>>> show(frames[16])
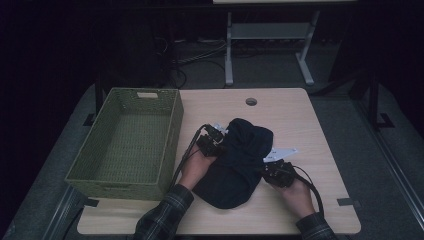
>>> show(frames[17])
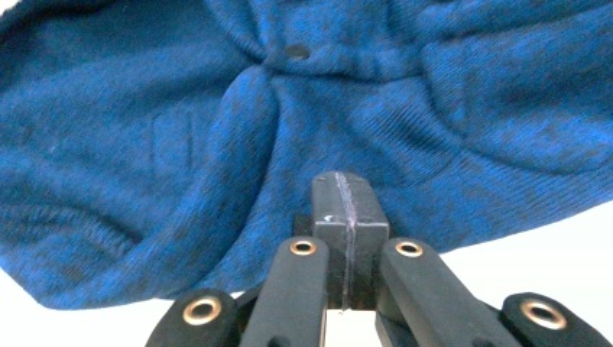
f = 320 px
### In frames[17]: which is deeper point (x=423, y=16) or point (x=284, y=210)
It would be point (x=423, y=16).

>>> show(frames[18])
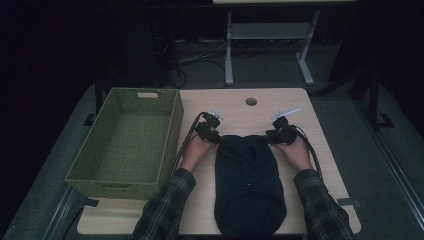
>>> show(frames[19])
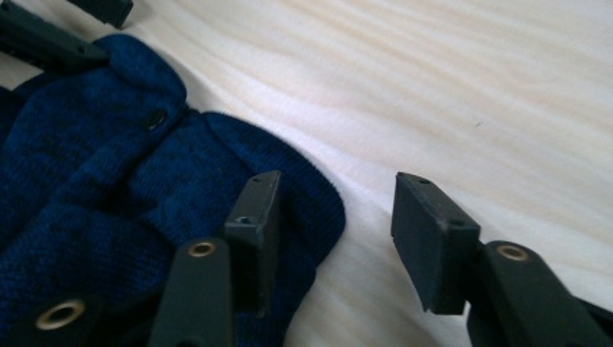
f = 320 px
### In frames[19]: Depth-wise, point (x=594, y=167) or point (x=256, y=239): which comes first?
Point (x=256, y=239) is nearer the lens.

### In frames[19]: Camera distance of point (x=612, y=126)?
It's about 12.4 centimetres away.

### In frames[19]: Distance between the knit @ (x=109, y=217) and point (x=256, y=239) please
It comes to 5.0 centimetres.

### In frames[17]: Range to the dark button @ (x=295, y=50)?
Close to 14.3 centimetres.

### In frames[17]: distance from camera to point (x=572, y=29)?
Close to 12.9 centimetres.

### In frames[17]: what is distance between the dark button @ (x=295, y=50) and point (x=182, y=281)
They're about 10.6 centimetres apart.

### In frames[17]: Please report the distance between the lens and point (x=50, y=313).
Its depth is about 11.9 centimetres.

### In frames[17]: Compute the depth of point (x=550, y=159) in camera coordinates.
The depth is 12.5 centimetres.

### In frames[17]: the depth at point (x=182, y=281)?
The depth is 9.6 centimetres.

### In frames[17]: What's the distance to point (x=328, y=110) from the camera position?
The camera is 12.6 centimetres from point (x=328, y=110).

